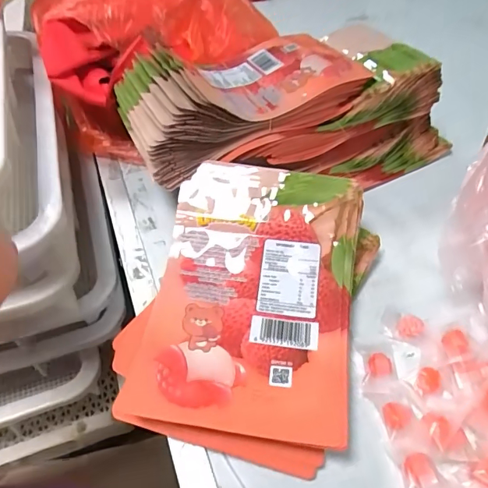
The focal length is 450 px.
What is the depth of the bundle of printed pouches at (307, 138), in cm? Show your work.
Edge pixels: (120, 117), (441, 87)
True size: about 38.1 cm
Apparent size = sqrt((441 - 120)^2 + (117 - 87)^2) = 322 px
Distance from the camera = focal length * true size / apparent size = 450 * 38.1 / 322 = 53.2 cm
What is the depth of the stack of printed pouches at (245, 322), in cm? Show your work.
Edge pixels: (269, 168), (223, 454)
True size: about 24.6 cm
Apparent size = sqrt((269 - 223)^2 + (454 - 168)^2) = 290 px
Distance from the camera = focal length * true size / apparent size = 450 * 24.6 / 290 = 38.2 cm
